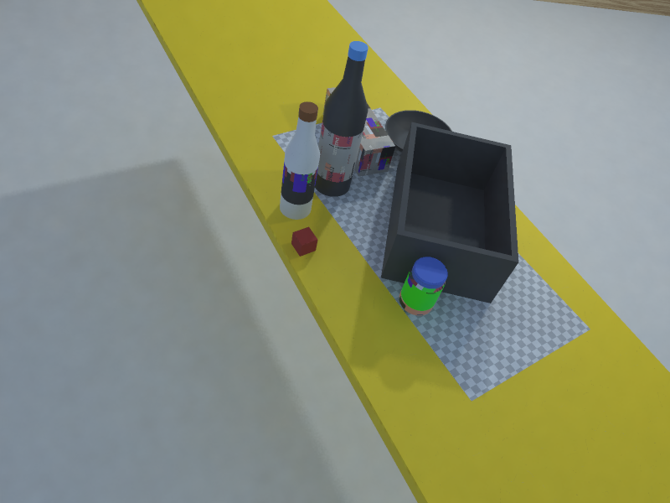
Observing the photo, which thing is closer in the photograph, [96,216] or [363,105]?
[363,105]

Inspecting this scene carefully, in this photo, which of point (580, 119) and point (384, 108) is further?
point (580, 119)

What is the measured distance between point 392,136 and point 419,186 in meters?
0.150

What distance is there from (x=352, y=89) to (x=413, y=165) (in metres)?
0.277

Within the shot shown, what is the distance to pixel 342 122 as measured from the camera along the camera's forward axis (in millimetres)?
915

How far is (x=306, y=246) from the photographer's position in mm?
932

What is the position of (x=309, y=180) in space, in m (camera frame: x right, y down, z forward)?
(-0.045, -0.123, 0.931)

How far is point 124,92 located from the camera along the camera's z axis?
2098 mm

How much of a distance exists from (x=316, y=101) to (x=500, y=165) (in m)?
0.450

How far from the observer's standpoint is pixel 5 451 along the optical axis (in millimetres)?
1235

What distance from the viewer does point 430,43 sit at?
106.13 inches

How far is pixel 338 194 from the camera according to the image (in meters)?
1.053

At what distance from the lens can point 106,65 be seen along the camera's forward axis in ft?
7.177

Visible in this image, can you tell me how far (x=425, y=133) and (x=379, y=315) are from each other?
0.384 m

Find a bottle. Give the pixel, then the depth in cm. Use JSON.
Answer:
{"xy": [342, 127], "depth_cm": 92.2}

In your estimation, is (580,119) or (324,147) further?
(580,119)

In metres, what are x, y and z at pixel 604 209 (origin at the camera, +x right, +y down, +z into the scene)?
(1.055, -0.166, 2.093)

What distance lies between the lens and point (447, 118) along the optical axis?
2314mm
